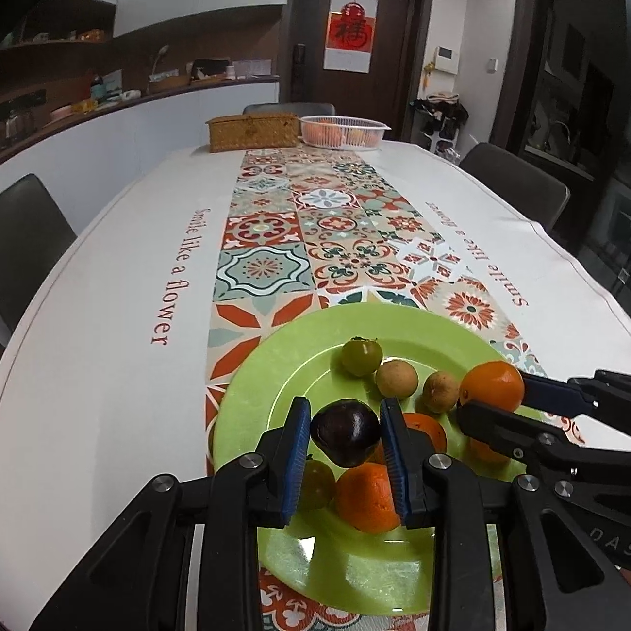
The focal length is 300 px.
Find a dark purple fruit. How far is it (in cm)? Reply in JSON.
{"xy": [346, 432], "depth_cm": 11.0}
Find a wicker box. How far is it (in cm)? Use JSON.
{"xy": [254, 131], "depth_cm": 66.3}
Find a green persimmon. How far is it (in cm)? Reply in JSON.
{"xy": [361, 357], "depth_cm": 19.9}
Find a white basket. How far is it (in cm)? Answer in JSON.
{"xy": [344, 129], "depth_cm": 68.2}
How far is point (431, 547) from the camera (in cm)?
12.9
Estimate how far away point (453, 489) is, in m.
0.067
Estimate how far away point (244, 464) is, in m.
0.078
